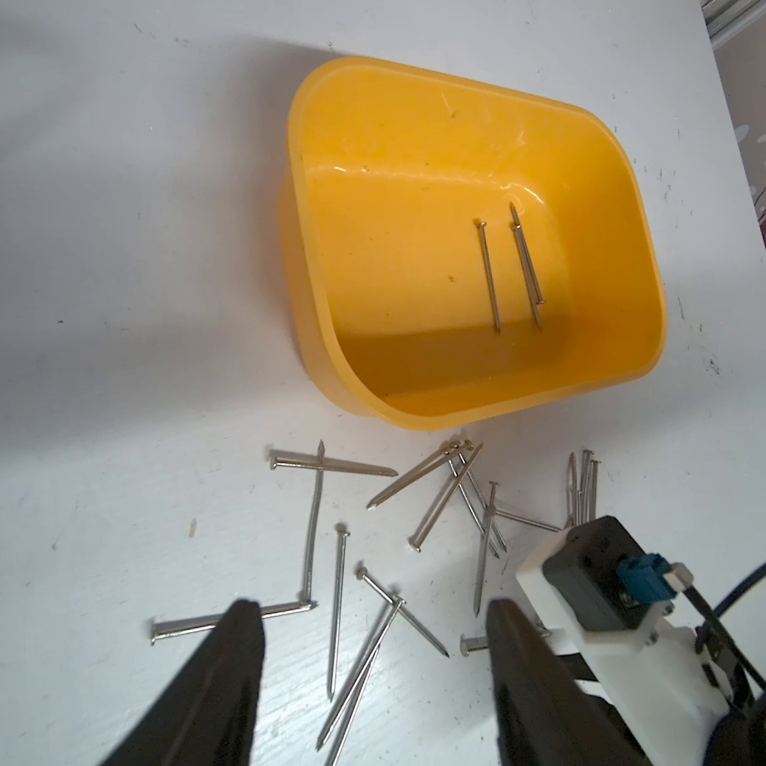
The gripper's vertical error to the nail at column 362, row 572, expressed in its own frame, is 0.101 m down.
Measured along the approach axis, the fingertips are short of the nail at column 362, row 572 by 0.095 m.
